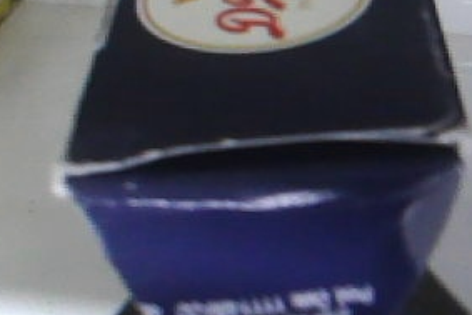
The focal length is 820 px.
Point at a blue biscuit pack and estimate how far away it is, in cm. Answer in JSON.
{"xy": [261, 169], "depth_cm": 6.6}
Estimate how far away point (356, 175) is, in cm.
6.5
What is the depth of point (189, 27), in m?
0.082
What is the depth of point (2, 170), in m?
0.273
